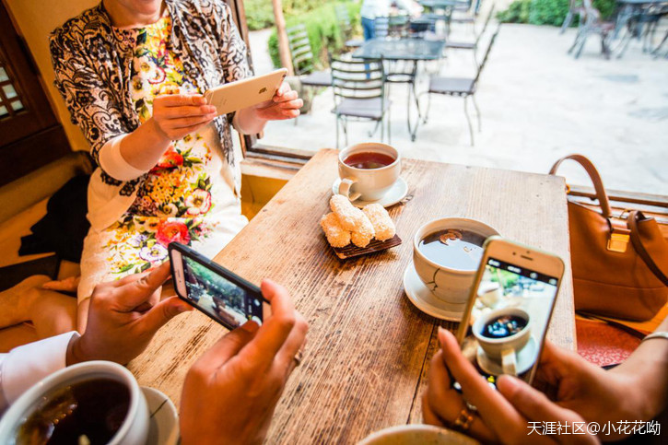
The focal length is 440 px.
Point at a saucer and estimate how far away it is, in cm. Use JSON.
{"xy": [386, 199], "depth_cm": 76.0}
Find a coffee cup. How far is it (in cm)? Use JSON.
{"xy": [449, 274], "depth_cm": 51.3}
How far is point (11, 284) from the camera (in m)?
1.103
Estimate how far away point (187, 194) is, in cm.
94.2
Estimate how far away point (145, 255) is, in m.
0.898
